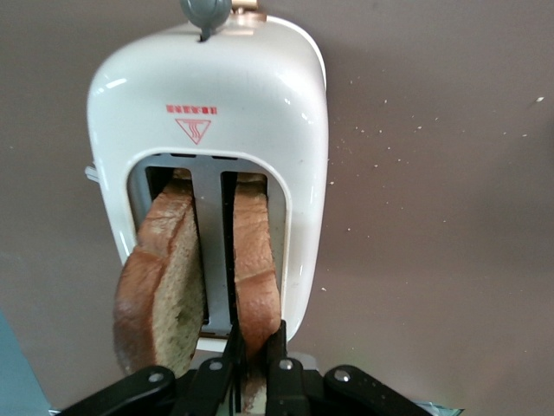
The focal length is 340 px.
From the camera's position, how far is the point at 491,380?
53.2 centimetres

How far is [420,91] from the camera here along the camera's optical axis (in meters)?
0.30

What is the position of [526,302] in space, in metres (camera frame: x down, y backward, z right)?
(0.118, -0.435, 0.323)

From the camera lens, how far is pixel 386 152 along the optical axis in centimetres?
33.4

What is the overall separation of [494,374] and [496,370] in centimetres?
1.1

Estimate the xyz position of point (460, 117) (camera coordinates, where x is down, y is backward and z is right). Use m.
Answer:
(-0.088, -0.311, 0.168)

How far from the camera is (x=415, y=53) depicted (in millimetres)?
284

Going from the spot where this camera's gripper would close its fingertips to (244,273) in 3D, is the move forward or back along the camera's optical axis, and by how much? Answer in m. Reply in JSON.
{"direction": "back", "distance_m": 0.018}

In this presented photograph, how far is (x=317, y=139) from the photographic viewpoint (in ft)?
0.55

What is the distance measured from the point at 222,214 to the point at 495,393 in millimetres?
609

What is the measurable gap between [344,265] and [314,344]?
0.17 meters

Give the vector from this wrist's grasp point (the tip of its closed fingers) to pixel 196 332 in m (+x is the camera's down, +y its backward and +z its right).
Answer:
(0.019, -0.060, -0.045)

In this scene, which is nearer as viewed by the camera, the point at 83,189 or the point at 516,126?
the point at 516,126

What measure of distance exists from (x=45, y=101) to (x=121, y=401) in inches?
13.25

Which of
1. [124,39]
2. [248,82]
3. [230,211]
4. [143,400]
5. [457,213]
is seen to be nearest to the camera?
[143,400]

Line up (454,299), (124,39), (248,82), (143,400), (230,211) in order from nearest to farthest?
1. (143,400)
2. (248,82)
3. (230,211)
4. (124,39)
5. (454,299)

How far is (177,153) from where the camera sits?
0.18 meters

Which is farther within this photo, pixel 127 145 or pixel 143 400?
pixel 127 145

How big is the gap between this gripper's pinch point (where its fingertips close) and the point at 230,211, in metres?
0.07

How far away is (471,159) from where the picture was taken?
0.33 meters

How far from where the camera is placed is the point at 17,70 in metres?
0.31

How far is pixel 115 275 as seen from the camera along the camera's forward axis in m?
0.45

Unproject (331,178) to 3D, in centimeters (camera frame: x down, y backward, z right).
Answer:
(-3.5, -35.3, 5.5)

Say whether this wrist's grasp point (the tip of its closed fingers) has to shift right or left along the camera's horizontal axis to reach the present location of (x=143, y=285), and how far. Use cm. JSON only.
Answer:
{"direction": "left", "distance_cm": 5.0}

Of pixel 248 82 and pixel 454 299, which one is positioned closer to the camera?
pixel 248 82

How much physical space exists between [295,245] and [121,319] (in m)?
0.10

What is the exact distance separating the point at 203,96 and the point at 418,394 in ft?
2.02
